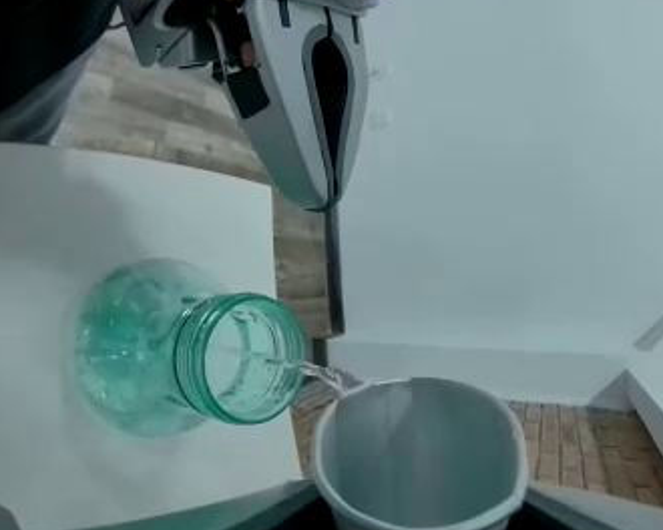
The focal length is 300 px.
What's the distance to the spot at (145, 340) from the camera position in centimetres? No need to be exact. 17
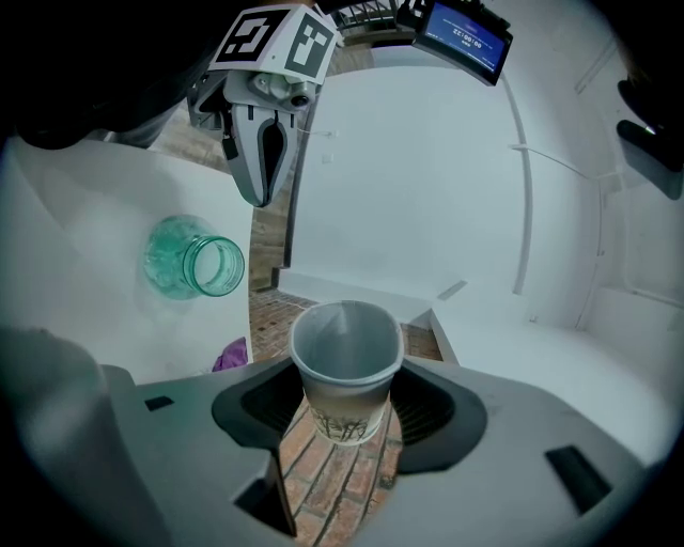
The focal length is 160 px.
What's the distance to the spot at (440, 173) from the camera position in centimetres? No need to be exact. 103
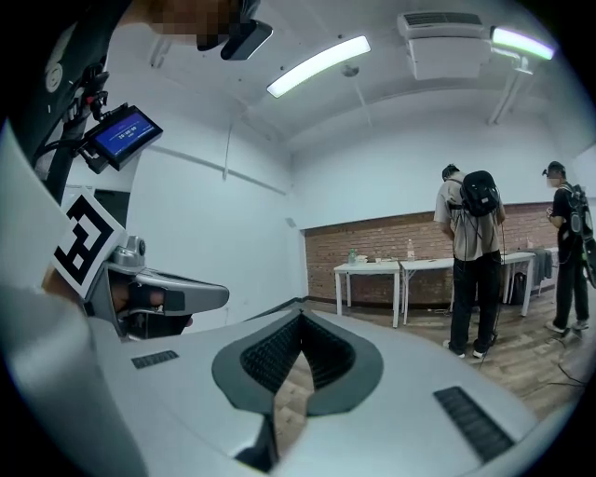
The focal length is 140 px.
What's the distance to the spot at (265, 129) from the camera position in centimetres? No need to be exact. 216
